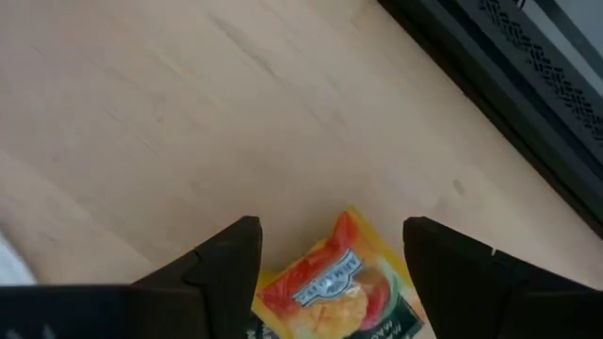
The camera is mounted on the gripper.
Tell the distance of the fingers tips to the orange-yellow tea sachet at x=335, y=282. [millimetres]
31 mm
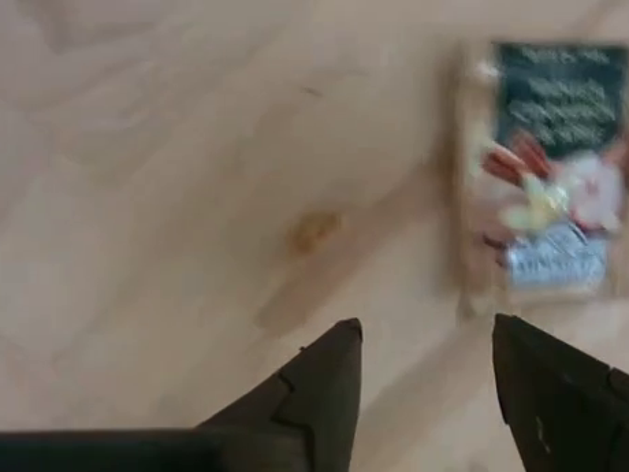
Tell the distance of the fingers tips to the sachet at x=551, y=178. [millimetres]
64 mm
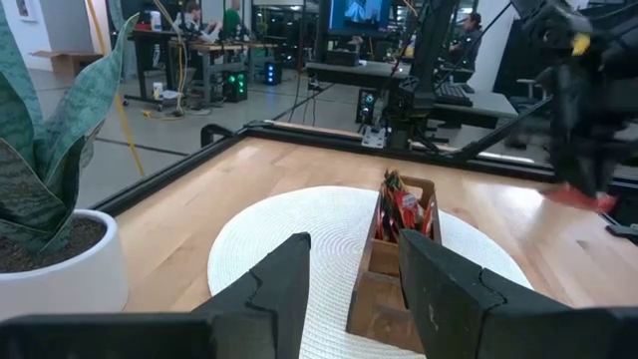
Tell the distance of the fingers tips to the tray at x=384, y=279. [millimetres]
181 mm
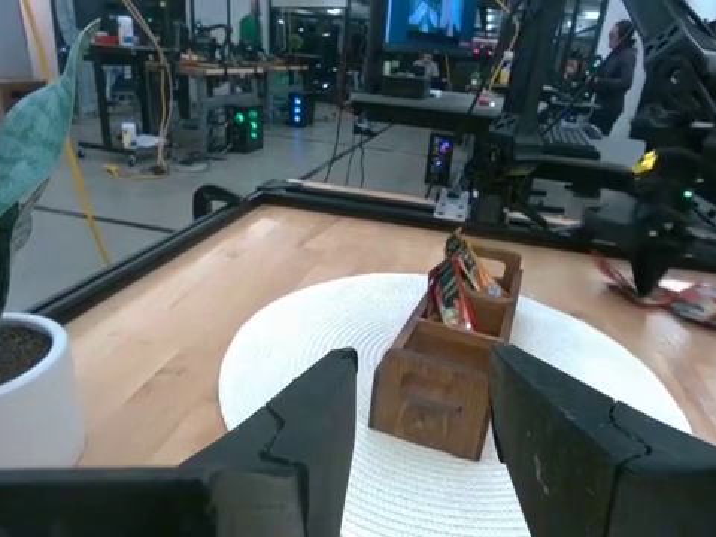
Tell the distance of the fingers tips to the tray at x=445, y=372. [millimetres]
208 mm
